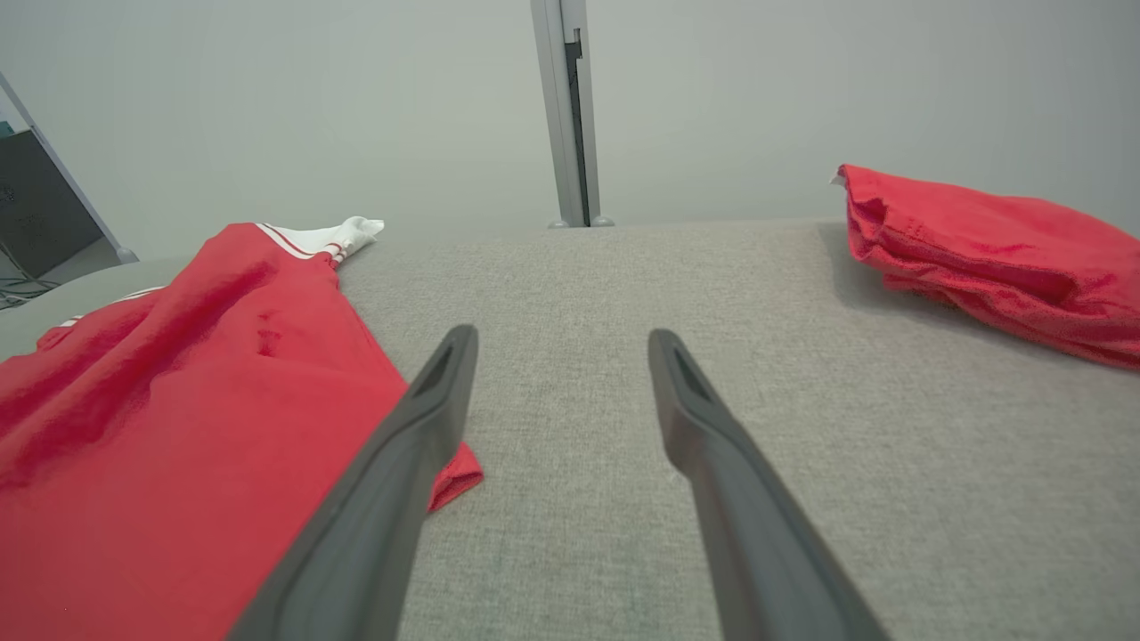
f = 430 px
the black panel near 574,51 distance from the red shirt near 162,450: 58 cm
